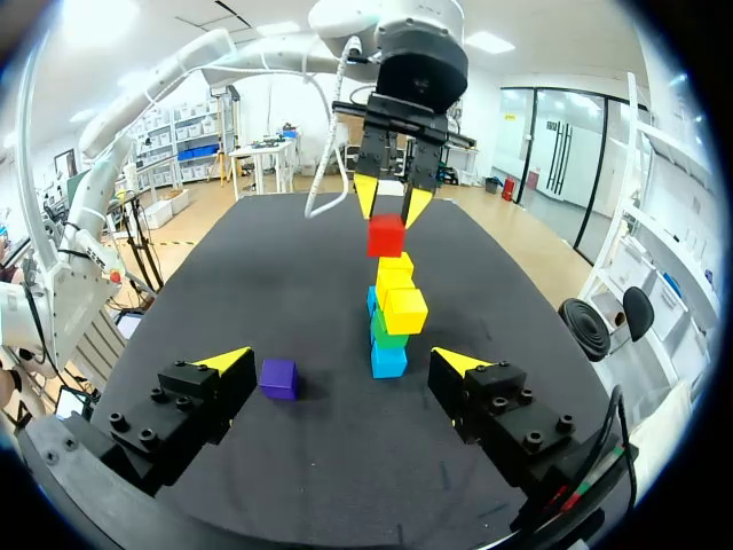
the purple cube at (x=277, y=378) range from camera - 19 cm
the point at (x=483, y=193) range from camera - 382 cm
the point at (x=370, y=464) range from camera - 15 cm
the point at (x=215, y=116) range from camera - 315 cm
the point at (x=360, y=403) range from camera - 21 cm
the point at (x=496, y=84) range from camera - 314 cm
